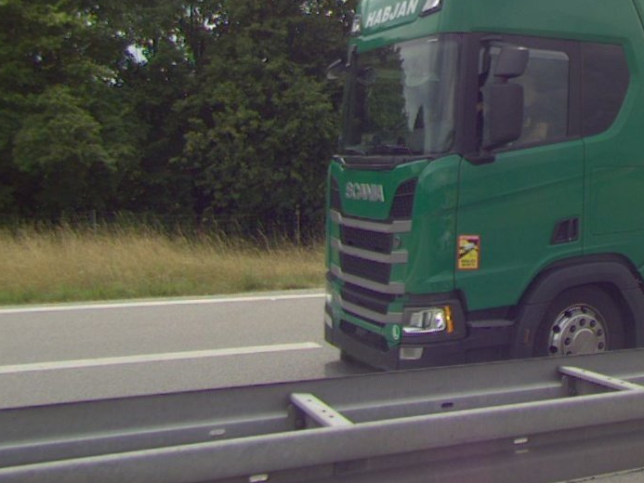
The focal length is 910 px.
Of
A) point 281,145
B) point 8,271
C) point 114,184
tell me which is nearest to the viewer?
point 8,271

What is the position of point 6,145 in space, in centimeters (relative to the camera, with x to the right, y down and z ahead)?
(-963, -295, 3033)

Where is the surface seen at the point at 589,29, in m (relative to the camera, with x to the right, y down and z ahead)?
(2.18, -1.67, 7.17)

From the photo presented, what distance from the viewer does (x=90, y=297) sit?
12843 millimetres

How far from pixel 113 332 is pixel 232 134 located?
17660mm

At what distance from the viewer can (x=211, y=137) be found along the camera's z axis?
31.5 metres

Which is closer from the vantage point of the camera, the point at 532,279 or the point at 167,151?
the point at 532,279

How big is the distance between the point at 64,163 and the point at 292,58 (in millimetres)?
7372

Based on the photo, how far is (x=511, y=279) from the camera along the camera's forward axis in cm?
799

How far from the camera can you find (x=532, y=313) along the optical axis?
7.62 m

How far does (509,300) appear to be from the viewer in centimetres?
795

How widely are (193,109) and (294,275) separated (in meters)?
17.1

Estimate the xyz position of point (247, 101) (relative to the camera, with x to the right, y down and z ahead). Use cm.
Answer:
(-223, -416, 2880)

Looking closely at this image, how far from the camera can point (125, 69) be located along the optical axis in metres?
33.3

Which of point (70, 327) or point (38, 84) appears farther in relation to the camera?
point (38, 84)

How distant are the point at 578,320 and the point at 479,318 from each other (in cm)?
136

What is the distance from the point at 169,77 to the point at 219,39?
2.17m

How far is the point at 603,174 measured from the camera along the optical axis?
7.18 m

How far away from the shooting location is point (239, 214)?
99.3 ft

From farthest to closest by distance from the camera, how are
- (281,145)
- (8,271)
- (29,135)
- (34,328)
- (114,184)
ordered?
(114,184), (281,145), (29,135), (8,271), (34,328)

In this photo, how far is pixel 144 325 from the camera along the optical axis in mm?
10598

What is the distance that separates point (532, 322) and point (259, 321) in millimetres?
3787

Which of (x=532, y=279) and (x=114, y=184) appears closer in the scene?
(x=532, y=279)
